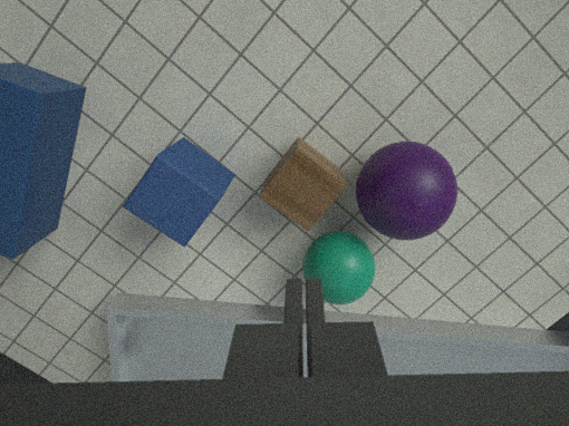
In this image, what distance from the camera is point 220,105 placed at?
210 mm

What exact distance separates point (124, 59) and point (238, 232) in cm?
10.6

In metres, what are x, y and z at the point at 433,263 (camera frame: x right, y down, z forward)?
(0.087, 0.030, 0.236)

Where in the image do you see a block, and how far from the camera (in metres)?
[302,184], 0.192 metres

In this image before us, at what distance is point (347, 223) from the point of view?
0.754ft

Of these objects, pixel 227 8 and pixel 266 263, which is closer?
pixel 227 8

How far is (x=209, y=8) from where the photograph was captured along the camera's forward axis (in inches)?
7.62

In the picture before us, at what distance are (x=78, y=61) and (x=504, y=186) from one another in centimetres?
23.0

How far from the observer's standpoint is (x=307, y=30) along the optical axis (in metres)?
0.195

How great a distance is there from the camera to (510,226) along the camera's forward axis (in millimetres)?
226

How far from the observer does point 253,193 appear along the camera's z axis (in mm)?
226

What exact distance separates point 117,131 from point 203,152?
4.6 cm

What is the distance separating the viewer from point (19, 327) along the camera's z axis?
0.266 meters

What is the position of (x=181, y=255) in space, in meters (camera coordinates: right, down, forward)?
(-0.059, 0.025, 0.242)

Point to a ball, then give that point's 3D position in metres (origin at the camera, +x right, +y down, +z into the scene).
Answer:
(340, 267), at (0.028, 0.026, 0.199)

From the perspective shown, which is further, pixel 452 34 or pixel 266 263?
pixel 266 263

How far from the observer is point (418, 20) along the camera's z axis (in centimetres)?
19.0

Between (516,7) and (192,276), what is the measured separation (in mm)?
221
